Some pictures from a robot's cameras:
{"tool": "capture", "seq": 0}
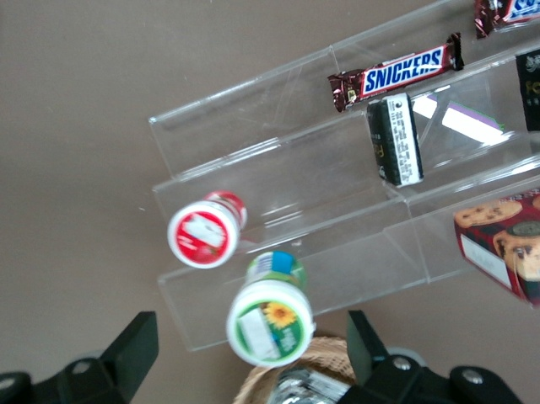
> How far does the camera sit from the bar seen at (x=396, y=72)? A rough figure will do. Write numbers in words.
Thirty-five centimetres
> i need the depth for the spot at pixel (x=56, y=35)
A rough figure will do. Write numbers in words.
Forty-one centimetres
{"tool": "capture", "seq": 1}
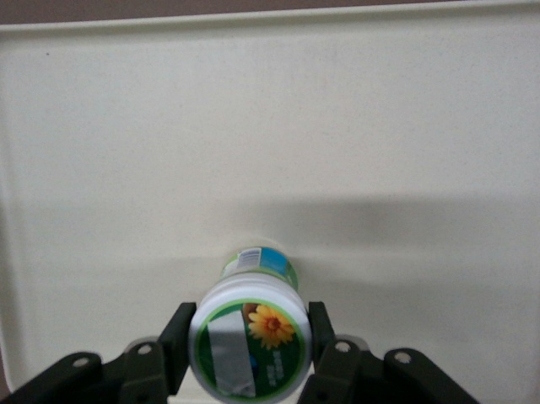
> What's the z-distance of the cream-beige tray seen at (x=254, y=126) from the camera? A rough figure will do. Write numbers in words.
Twenty centimetres
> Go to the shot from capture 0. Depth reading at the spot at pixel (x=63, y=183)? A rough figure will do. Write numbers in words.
Forty-four centimetres
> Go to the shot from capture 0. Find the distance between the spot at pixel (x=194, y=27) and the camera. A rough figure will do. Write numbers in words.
Thirty-nine centimetres
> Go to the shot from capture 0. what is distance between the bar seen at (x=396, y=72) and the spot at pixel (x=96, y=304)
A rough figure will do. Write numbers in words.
Fifty-one centimetres
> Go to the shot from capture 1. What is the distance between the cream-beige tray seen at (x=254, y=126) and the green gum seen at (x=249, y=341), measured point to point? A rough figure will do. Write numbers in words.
Thirteen centimetres
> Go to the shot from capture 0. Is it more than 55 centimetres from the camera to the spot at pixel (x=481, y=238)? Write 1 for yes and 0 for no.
0
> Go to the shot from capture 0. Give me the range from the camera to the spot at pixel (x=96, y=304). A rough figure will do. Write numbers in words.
Forty-eight centimetres
